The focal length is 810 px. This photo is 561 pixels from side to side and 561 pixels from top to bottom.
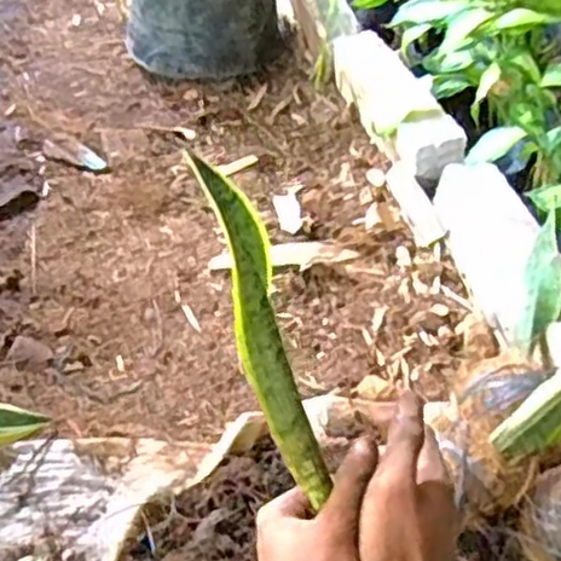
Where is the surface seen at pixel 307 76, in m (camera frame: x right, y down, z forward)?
(0.054, -0.408, 1.617)

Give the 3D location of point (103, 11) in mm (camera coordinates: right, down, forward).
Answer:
(-389, -593, 1738)

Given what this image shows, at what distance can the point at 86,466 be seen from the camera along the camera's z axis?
91.8 centimetres

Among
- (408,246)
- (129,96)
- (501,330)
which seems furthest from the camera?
(129,96)

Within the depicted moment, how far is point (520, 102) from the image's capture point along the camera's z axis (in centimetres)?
114.7

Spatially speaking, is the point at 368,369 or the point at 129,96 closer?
the point at 368,369

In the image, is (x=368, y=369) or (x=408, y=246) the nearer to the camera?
(x=368, y=369)

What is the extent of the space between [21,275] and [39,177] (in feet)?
0.789

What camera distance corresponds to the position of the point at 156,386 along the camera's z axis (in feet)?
3.378

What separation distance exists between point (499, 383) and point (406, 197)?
439 mm

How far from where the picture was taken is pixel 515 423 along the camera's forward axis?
84.8 centimetres

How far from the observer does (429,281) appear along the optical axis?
1161 mm

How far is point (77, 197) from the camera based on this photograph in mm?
1291

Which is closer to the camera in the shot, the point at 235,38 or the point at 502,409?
the point at 502,409

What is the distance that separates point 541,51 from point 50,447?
878 mm

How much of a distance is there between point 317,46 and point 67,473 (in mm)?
1061

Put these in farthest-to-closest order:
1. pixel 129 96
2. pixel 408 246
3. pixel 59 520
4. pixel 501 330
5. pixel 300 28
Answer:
pixel 300 28 > pixel 129 96 > pixel 408 246 > pixel 501 330 > pixel 59 520

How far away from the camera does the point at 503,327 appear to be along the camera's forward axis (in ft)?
3.528

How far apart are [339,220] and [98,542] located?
0.640 m

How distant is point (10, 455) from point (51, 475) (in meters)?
0.054

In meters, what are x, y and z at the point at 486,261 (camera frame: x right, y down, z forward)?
(0.284, -0.027, 1.157)

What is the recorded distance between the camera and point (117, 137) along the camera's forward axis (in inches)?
55.40

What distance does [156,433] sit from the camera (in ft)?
3.202
